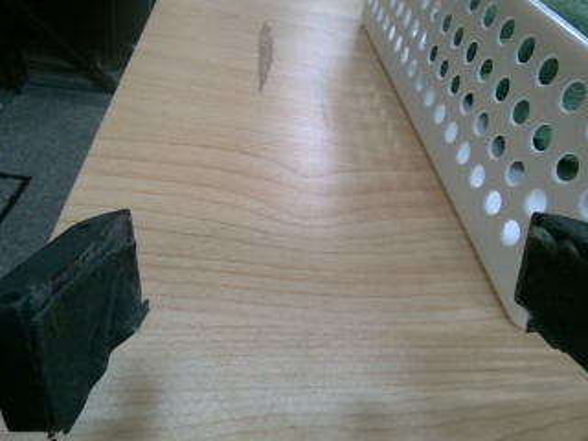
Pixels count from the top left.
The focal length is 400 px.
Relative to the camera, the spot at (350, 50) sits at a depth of 28 centimetres.
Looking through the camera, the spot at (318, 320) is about 13 centimetres away.
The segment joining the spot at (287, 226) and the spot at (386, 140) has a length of 9 centimetres.
